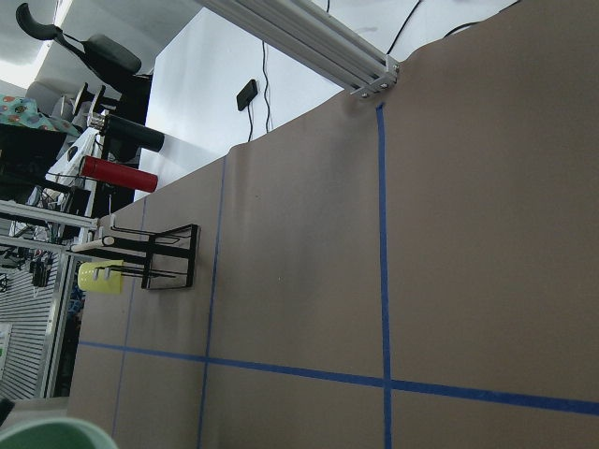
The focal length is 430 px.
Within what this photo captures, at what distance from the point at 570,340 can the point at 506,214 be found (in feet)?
0.411

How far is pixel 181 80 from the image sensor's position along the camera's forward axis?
56.81 inches

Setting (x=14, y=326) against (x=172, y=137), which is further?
(x=14, y=326)

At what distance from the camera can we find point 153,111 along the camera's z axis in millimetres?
1583

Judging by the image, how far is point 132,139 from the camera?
4.589 feet

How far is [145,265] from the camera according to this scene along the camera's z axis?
40.37 inches

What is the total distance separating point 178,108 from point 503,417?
4.265 ft

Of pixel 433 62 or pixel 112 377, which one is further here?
pixel 112 377

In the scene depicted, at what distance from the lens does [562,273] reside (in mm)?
374

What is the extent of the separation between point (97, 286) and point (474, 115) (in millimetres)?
798

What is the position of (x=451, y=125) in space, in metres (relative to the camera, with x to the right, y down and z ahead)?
(0.171, -0.110, 0.488)

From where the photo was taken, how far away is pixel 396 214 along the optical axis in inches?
20.51

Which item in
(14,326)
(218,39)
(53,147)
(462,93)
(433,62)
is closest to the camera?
(462,93)

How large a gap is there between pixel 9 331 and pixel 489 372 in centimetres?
274.4

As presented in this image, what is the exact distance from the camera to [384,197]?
1.776 feet

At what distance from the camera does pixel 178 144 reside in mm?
1351

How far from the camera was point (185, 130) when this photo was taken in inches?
52.33

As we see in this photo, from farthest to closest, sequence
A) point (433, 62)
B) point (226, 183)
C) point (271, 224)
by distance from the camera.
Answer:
point (226, 183)
point (271, 224)
point (433, 62)

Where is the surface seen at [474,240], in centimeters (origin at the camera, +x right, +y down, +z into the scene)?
(17.8, 1.8, 44.1)

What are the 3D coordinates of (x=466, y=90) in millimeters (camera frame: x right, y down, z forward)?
(186, -148, 482)

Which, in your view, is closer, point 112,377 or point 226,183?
point 226,183

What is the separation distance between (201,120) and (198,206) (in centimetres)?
42.9

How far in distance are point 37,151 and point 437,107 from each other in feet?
6.780
